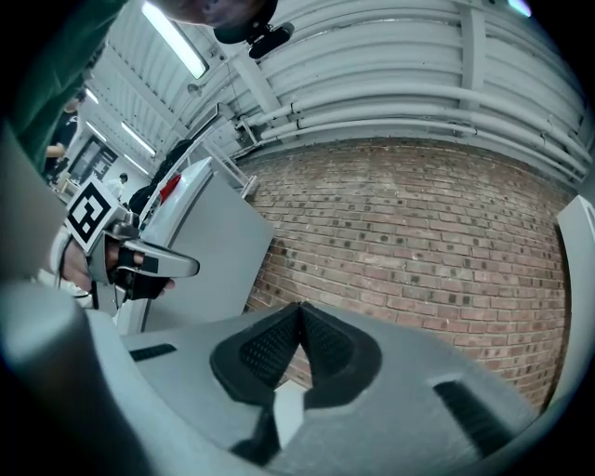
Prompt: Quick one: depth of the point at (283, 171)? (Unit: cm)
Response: 128.1

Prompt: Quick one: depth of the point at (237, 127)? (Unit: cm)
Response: 137.0

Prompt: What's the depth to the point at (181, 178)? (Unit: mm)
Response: 500

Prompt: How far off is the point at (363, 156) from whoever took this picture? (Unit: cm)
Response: 96.1

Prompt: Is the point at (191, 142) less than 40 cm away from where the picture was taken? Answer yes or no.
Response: no

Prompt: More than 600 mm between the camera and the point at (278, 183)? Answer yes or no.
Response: yes

